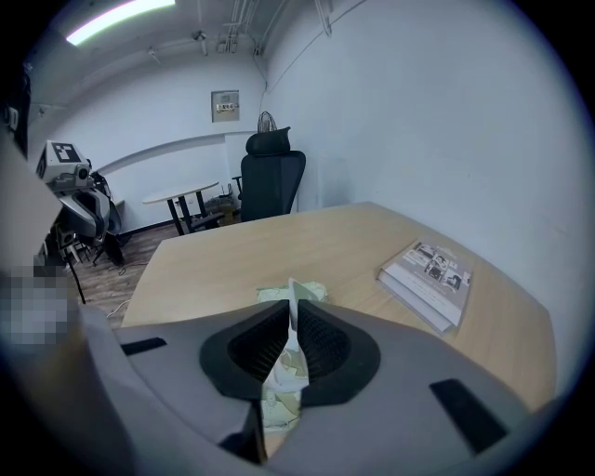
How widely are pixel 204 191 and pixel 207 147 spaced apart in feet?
2.667

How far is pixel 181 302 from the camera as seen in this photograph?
213mm

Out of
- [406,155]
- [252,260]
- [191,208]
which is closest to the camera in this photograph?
[252,260]

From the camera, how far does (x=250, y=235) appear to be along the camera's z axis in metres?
0.429

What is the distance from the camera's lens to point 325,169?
109.3 cm

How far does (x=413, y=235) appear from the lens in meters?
0.414

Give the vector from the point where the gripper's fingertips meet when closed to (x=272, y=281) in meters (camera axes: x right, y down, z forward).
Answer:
(-0.039, 0.045, 0.166)

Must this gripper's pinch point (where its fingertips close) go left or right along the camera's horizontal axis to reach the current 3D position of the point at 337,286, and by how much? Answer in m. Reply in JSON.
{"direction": "right", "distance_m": 0.087}

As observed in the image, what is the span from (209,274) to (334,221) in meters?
0.430

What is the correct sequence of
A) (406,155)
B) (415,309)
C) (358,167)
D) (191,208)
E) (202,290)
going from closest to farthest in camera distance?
(415,309), (202,290), (406,155), (358,167), (191,208)

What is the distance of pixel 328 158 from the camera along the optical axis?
1.018 meters

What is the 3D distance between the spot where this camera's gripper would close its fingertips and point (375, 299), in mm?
206

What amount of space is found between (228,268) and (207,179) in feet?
8.766

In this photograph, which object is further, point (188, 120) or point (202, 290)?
point (188, 120)

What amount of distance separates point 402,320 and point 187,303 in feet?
1.276

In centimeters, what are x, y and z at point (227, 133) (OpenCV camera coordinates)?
(-119.8, -174.8, 201.7)

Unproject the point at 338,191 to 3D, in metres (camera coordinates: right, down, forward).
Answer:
(0.329, -0.319, 1.018)

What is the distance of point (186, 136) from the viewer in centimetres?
171.2

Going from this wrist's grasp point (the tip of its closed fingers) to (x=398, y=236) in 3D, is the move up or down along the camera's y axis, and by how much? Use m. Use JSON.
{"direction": "up", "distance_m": 0.040}

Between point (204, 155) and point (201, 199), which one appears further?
point (204, 155)

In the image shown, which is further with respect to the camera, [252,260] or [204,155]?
[204,155]

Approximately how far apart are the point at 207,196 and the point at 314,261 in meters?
2.772

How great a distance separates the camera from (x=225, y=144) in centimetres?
210.9

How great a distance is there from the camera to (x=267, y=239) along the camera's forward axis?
408mm

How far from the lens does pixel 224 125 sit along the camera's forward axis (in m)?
1.919

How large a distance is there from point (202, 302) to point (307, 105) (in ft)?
5.202

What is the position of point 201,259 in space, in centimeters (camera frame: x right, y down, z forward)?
(-24.7, 7.1, 32.4)
